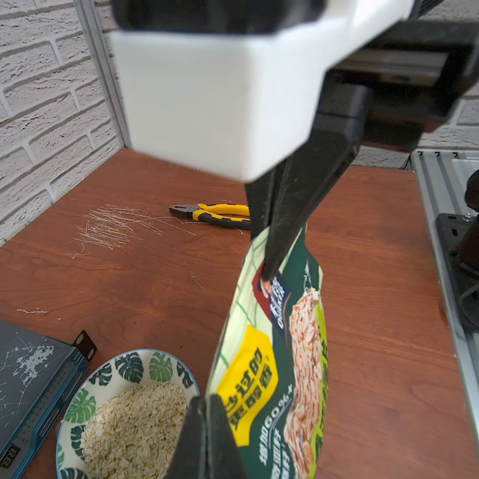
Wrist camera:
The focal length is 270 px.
1. From the tips of the fingers, how far forward along the approach axis is the yellow-handled pliers at x=218, y=214?
The forward offset of the yellow-handled pliers at x=218, y=214 from the gripper's fingertips along the gripper's pointing direction is 39.9 centimeters.
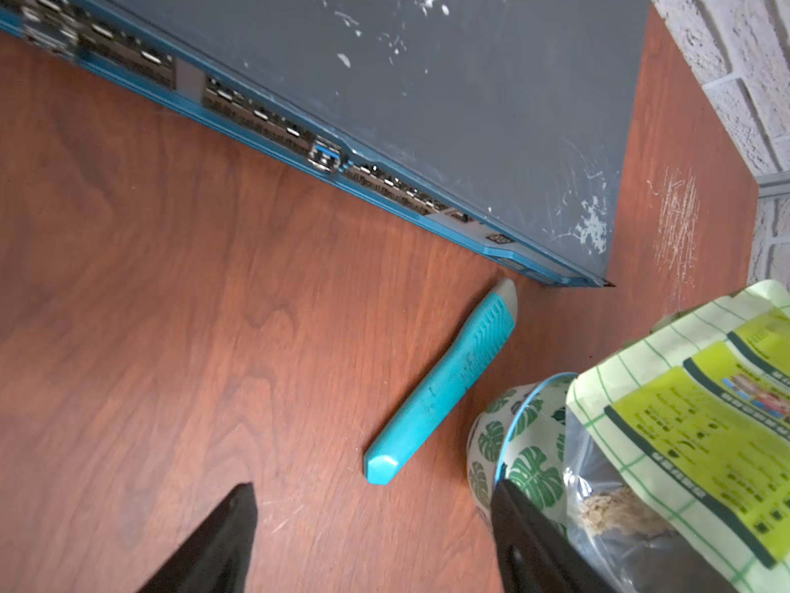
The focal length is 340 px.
2. From the tips of the fingers, how far forward along the approach axis is the teal utility knife at x=489, y=325?
The forward offset of the teal utility knife at x=489, y=325 from the gripper's fingertips along the gripper's pointing direction is 13.5 centimeters.
